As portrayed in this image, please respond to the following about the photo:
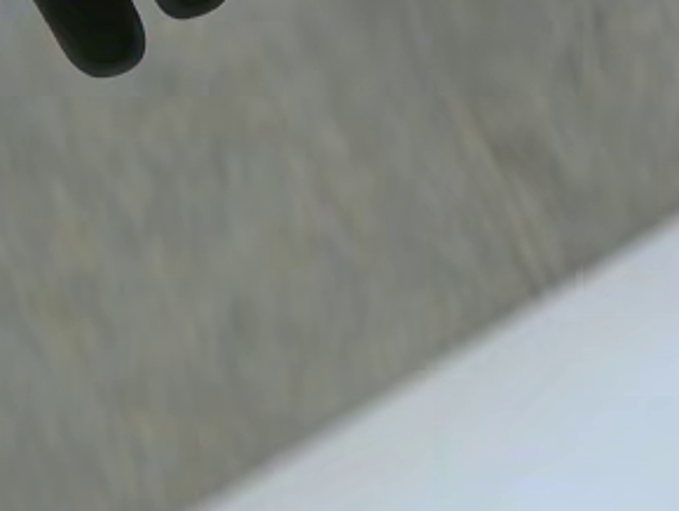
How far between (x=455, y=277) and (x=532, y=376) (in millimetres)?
138

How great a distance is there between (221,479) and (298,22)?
320 millimetres

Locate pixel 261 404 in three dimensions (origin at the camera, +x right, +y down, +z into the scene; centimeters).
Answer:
(-5.3, 10.3, 65.4)

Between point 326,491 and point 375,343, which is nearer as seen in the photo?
point 326,491

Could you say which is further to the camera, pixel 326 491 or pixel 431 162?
pixel 431 162

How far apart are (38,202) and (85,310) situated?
0.076 m

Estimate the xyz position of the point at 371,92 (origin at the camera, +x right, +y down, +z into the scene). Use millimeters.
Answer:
(23, -116, 651)

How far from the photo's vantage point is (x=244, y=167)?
0.638 metres

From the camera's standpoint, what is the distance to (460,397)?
1.910ft

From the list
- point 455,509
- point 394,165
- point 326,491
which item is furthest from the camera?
point 394,165

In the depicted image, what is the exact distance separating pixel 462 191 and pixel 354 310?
11.7 cm

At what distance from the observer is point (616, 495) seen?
374 mm

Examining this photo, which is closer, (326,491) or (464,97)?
(326,491)

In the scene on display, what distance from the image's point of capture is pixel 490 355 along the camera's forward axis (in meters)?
0.626

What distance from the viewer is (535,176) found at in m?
0.678

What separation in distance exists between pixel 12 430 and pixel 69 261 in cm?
11.5

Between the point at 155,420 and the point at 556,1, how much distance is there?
416 millimetres

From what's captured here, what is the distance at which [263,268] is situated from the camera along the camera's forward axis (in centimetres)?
64.6

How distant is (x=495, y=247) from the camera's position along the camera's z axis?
2.218ft

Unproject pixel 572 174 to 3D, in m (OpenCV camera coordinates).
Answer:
(0.177, -0.061, 0.683)

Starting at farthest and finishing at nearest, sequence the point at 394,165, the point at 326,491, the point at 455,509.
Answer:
the point at 394,165, the point at 326,491, the point at 455,509

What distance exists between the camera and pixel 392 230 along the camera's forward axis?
0.661 metres

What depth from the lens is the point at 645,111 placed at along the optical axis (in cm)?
69.0
